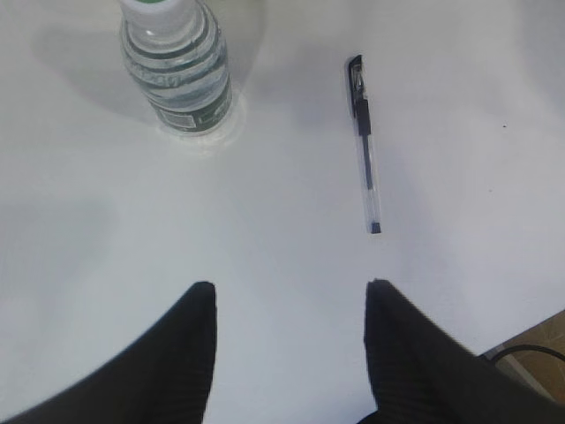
Point (150,133) — depth? In cm, please. Roughly is fine. Spell it out.
thirty-five centimetres
Along the viewing direction, how far away is point (509,281)? In cm, please. Roughly is fine. Spell it out.
thirty-seven centimetres
Depth reading at point (333,48)? In cm, please. Roughly is fine. Spell it out.
thirty-seven centimetres
If I'm looking through this camera, how far away is point (251,321)? In cm, please. Roughly is fine. Spell it out.
thirty-four centimetres
